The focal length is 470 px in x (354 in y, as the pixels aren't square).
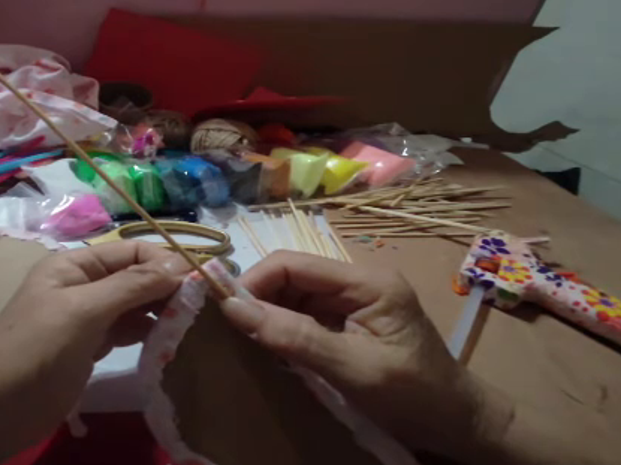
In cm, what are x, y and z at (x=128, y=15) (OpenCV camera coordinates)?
(-18.9, -31.7, 44.3)

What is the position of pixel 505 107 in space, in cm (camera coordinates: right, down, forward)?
(67.4, -61.2, 189.5)

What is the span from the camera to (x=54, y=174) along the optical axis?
1.224 feet

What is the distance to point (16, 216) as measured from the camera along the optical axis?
0.321 metres

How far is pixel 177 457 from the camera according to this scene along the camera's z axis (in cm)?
21.0

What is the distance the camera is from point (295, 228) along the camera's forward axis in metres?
0.419

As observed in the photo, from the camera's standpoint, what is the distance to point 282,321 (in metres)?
0.196

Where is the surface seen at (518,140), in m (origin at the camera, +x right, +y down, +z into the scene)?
(0.282, -0.180, 0.761)

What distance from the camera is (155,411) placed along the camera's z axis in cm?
20.5

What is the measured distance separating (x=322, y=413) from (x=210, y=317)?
67 mm

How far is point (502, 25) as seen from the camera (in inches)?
24.31

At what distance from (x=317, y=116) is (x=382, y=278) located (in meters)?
0.444

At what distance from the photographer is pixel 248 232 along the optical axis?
40.5cm

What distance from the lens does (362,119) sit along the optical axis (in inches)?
24.98
